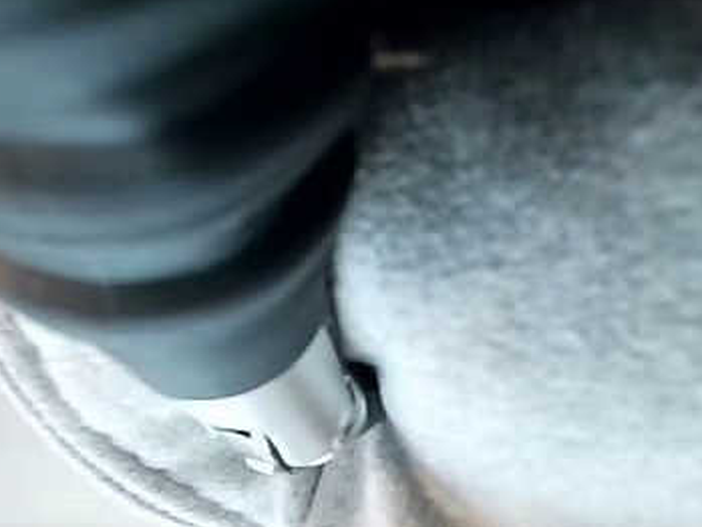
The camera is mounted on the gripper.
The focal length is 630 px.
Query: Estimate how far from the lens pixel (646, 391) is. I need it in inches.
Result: 3.0
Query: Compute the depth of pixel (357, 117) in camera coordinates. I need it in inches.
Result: 2.8
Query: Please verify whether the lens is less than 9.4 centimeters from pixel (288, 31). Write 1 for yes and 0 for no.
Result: 1
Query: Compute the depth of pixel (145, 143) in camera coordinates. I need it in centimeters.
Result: 6.7
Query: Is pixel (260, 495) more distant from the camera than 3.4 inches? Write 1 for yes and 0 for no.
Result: 1
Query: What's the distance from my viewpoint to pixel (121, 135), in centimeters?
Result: 6.7
